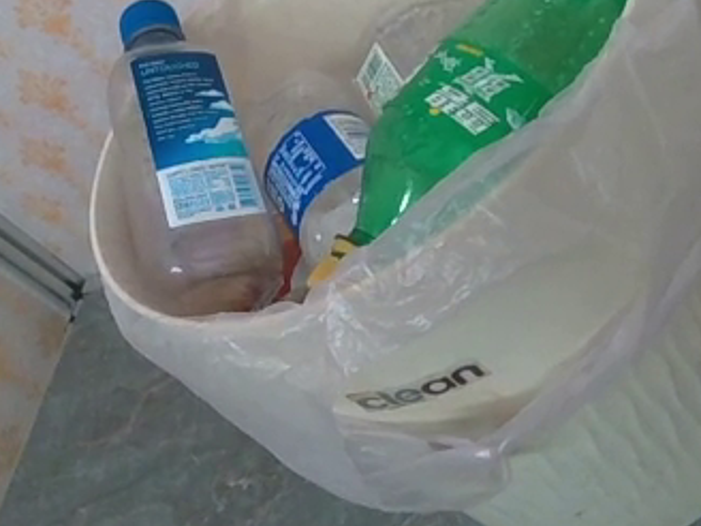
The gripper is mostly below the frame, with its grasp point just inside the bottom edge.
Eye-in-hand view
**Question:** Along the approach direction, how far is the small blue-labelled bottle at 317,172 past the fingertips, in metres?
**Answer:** It's 0.24 metres.

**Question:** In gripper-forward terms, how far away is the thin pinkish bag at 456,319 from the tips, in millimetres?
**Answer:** 126 millimetres.

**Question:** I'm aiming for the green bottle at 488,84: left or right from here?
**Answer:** Looks like right.

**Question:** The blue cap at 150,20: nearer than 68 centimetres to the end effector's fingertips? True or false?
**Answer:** true

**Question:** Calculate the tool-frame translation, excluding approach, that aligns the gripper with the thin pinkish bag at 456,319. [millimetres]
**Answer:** Move 45 millimetres right and 57 millimetres down.

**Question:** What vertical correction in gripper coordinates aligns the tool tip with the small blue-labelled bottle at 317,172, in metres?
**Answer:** It's 0.06 metres down.

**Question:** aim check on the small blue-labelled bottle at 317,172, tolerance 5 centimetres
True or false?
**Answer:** false

